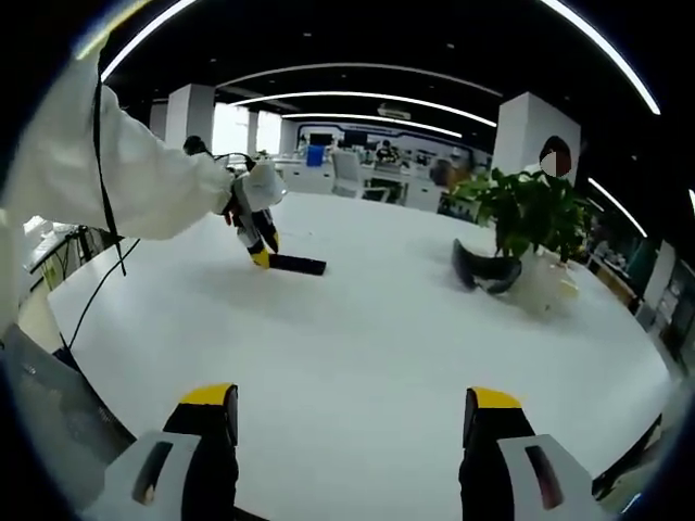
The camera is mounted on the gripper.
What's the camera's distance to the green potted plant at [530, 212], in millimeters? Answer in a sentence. The depth of the green potted plant at [530, 212] is 341 millimeters.
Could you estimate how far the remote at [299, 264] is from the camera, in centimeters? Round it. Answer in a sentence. Measured from the camera, the remote at [299, 264] is 44 centimeters away.
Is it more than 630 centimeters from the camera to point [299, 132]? nope
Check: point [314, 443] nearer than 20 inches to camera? yep
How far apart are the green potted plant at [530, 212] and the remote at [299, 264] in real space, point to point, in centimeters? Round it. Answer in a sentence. The green potted plant at [530, 212] and the remote at [299, 264] are 49 centimeters apart.
